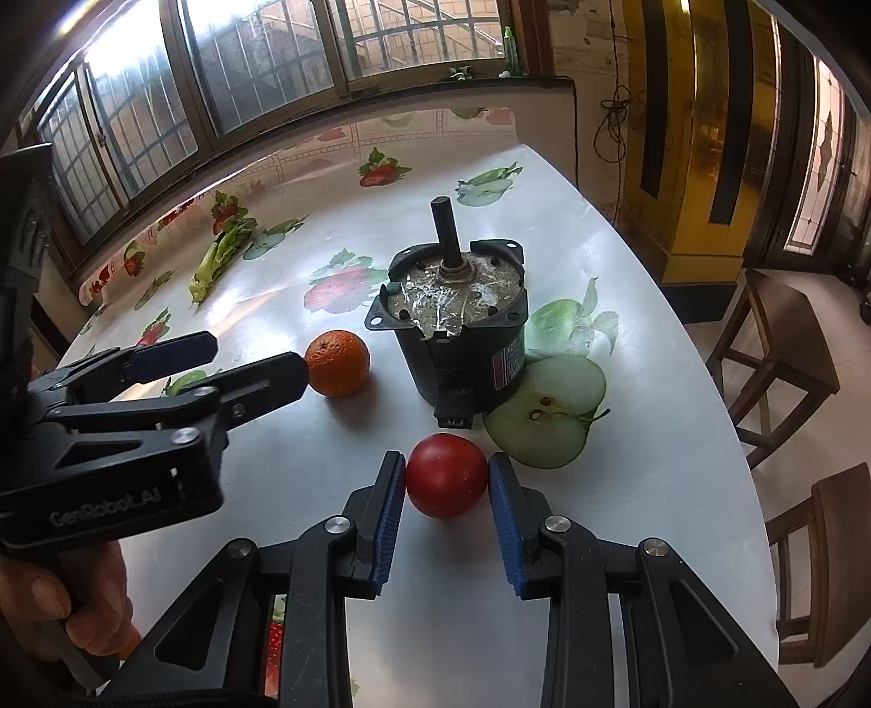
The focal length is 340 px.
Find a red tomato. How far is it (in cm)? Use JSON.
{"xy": [446, 470], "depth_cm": 11.2}
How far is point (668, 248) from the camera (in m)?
0.890
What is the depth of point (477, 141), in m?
0.403
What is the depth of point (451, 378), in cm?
13.8
